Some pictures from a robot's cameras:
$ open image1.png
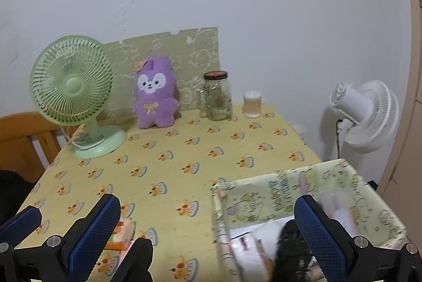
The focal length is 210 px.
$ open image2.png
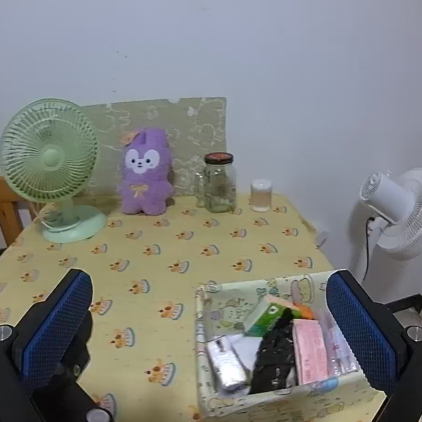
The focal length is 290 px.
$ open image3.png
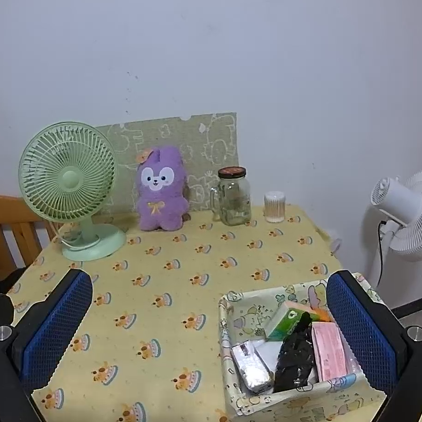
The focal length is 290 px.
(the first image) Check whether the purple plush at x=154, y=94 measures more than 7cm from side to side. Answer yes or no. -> Yes
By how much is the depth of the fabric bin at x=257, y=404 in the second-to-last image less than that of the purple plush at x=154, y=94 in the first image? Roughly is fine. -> 42cm
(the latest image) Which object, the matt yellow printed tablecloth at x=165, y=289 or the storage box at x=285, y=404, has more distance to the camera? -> The matt yellow printed tablecloth
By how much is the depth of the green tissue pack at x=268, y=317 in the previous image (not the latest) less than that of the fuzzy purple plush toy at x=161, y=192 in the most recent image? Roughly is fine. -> 42cm
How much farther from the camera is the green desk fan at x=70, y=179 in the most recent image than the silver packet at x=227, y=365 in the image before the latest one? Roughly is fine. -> 29cm
